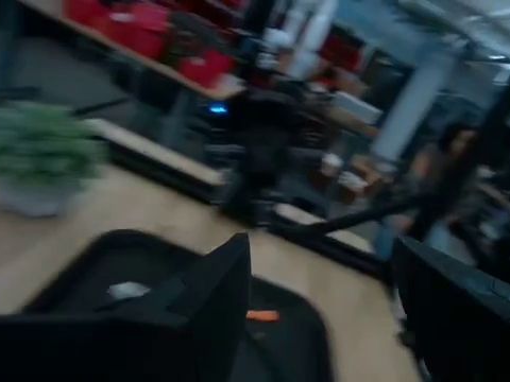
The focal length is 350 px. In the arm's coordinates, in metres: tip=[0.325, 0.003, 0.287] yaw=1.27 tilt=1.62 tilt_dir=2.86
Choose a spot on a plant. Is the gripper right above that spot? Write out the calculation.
Plant: pixel (35, 154)
Going straight down, the gripper lands: below the image
Offset right in the image ≈ -0.284 m
Offset up in the image ≈ 0.305 m
Image right, in the arm's axes = (cos(yaw), sin(yaw)) = (cos(1.27), sin(1.27)) = (0.296, 0.955)
Image up, in the arm's axes = (-sin(yaw), cos(yaw)) = (-0.955, 0.296)
Move = offset right · image right + offset up · image up = -0.284 · (0.296, 0.955) + 0.305 · (-0.955, 0.296) = (-0.375, -0.181) m
Target = tip + move = (0.325, 0.003) + (-0.375, -0.181) = (-0.050, -0.178) m
Distance to move = √((-0.375)² + (-0.181)²) = 0.416 m
Lined up (within 0.02 m)? 0.416 ≥ 0.02, so no
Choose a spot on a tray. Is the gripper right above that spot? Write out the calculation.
Tray: pixel (105, 260)
Going straight down, the gripper lands: below the image
Offset right in the image ≈ -0.168 m
Offset up in the image ≈ 0.308 m
Image right, in the arm's axes = (cos(yaw), sin(yaw)) = (cos(1.27), sin(1.27)) = (0.296, 0.955)
Image up, in the arm's axes = (-sin(yaw), cos(yaw)) = (-0.955, 0.296)
Move = offset right · image right + offset up · image up = -0.168 · (0.296, 0.955) + 0.308 · (-0.955, 0.296) = (-0.344, -0.069) m
Target = tip + move = (0.325, 0.003) + (-0.344, -0.069) = (-0.019, -0.066) m
Distance to move = √((-0.344)² + (-0.069)²) = 0.351 m
Lined up (within 0.02 m)? 0.351 ≥ 0.02, so no
